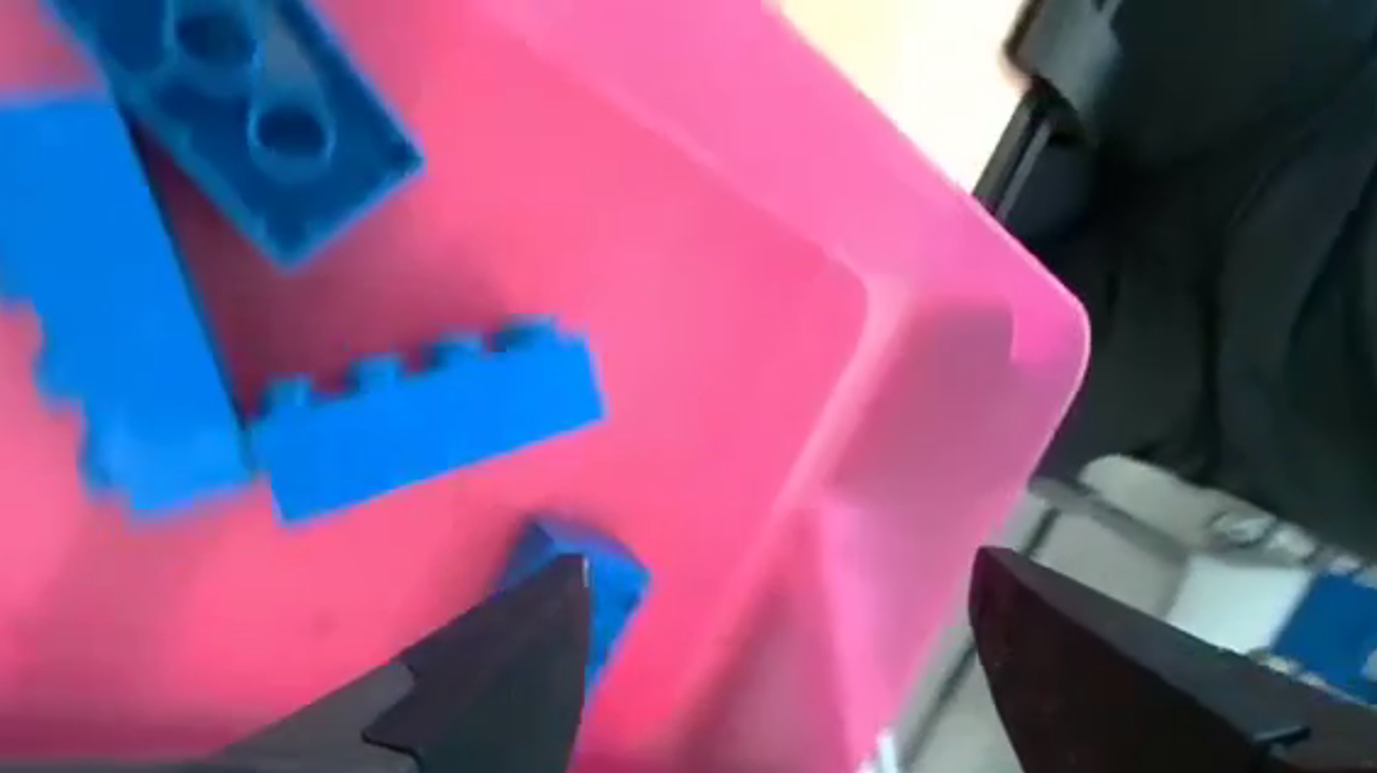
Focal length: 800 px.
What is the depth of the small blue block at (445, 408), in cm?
14.7
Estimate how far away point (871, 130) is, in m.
0.16
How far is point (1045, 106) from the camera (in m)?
0.26
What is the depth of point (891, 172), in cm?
17.5
